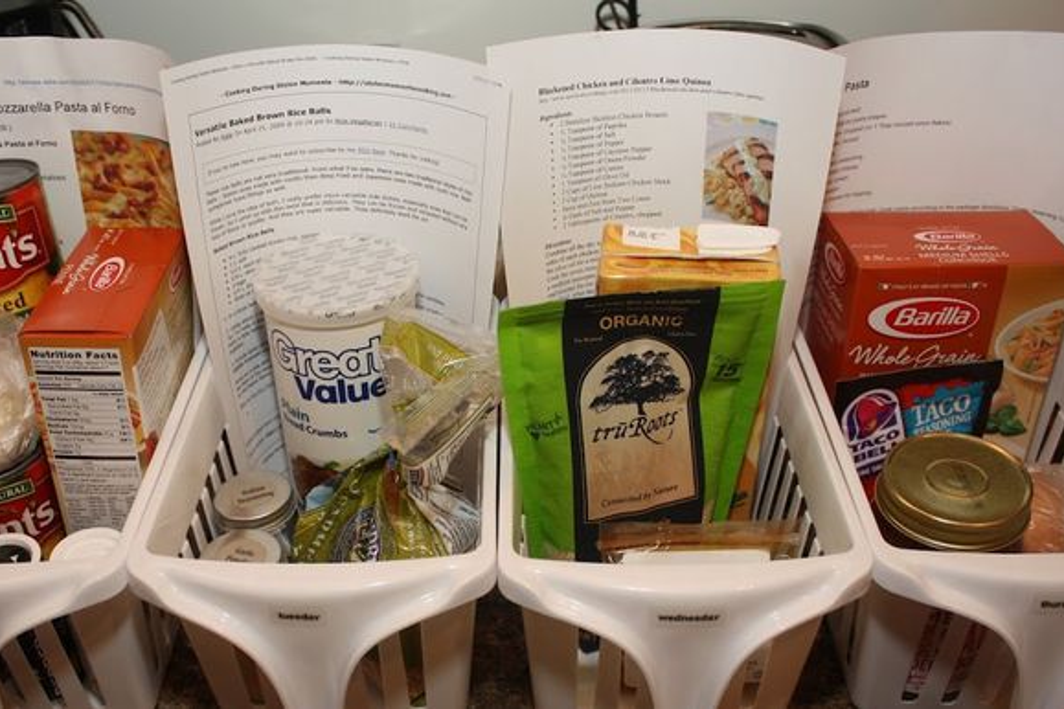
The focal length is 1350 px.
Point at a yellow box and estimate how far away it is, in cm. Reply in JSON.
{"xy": [684, 256], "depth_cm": 78.1}
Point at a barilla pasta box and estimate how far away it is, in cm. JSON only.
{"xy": [109, 364], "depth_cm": 77.1}
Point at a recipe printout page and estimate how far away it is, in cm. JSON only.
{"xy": [331, 182], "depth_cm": 85.0}
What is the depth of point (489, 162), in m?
0.837
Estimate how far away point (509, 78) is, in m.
0.820
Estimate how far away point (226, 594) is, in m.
0.693
